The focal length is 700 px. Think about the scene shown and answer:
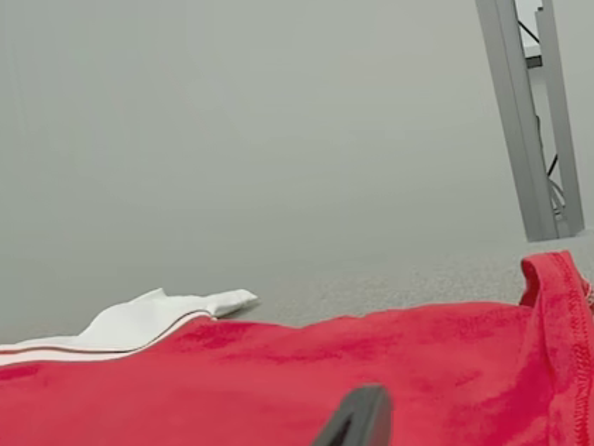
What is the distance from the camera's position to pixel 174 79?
825 millimetres

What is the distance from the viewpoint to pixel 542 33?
67.5 centimetres

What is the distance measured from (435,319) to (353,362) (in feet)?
0.146

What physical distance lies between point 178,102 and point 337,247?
0.722 feet

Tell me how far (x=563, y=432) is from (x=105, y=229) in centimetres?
77.2

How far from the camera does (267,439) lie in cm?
30.3

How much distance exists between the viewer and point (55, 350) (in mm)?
465

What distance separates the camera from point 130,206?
0.908m

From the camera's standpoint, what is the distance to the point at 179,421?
1.133 feet

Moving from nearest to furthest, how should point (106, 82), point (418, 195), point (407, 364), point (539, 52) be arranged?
point (407, 364) < point (539, 52) < point (418, 195) < point (106, 82)

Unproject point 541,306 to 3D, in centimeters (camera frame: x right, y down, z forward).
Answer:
(9.9, 3.3, 27.9)

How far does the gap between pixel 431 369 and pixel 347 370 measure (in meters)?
0.047

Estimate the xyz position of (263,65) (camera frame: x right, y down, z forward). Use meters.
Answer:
(-0.029, -0.157, 0.784)

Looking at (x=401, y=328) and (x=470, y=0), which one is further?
(x=470, y=0)

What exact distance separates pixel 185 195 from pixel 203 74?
14.1 centimetres

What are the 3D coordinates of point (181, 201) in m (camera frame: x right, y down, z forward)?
(-0.124, -0.021, 0.880)

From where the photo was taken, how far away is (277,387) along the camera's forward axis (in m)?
0.341

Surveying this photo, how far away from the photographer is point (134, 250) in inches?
36.67

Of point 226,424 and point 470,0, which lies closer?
point 226,424

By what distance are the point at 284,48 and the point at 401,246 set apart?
23.2 cm

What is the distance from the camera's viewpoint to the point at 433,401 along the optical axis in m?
0.282

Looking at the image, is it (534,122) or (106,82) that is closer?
(534,122)

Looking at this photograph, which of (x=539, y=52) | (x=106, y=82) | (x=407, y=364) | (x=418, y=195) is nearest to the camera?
(x=407, y=364)
